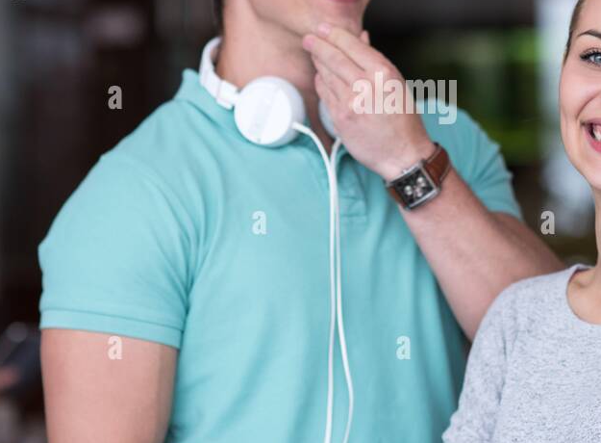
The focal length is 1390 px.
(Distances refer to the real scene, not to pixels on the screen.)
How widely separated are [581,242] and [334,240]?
13.0 inches

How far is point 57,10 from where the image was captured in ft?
22.9

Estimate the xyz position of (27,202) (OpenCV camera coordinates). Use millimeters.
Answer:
(-1142, -81, 5943)

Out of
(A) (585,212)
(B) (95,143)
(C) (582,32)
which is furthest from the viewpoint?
(B) (95,143)

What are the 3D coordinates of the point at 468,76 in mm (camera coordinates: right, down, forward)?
(831, -715, 6818)

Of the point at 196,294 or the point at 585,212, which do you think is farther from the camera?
the point at 585,212

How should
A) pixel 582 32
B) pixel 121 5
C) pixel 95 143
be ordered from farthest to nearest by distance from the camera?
pixel 121 5 > pixel 95 143 > pixel 582 32

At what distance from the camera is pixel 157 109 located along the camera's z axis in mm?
1592

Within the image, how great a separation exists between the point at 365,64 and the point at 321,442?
396mm

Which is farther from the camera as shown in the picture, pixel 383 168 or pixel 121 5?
pixel 121 5

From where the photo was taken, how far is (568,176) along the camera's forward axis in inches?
83.5

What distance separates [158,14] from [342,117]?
17.5 ft

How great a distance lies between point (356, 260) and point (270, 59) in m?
0.24

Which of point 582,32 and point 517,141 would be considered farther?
point 517,141

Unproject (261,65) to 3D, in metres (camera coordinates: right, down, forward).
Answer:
(-0.04, -0.17, 1.53)

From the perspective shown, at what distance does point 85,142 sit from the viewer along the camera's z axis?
4045 millimetres

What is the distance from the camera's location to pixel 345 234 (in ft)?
4.96

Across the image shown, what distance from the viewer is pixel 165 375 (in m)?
1.42

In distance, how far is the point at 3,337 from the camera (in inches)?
134

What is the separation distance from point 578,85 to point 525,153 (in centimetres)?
100

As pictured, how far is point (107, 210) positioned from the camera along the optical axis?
1.42 meters

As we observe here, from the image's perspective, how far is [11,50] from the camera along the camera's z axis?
256 inches

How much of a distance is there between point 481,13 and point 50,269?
5924mm
